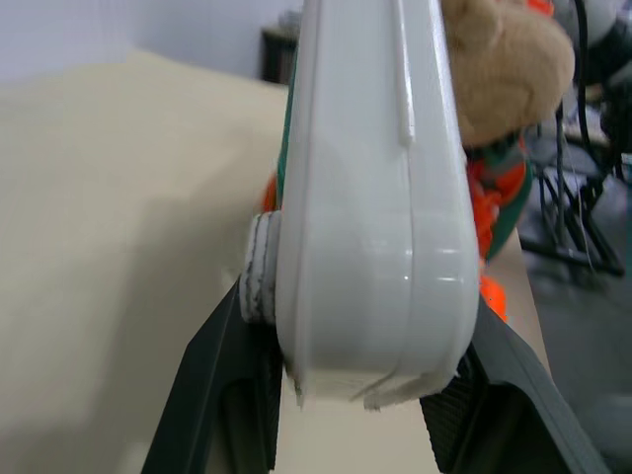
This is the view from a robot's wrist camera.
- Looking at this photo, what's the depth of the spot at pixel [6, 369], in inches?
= 8
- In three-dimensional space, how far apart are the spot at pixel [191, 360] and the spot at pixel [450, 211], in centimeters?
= 5
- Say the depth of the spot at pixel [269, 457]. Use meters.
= 0.07
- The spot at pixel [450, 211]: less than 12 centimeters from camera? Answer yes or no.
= yes
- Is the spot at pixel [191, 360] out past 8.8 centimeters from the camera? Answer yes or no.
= no
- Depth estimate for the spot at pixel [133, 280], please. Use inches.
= 10
